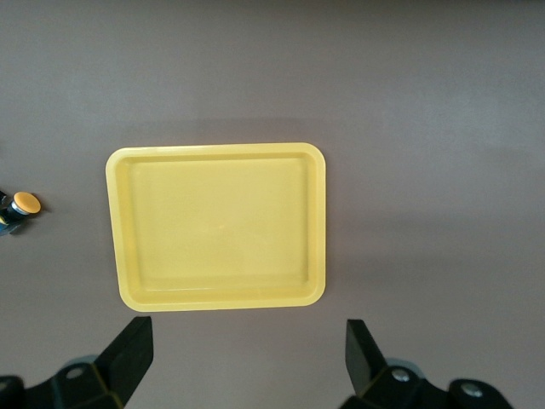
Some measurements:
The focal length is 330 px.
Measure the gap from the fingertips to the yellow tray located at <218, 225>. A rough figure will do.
Approximately 15 in.
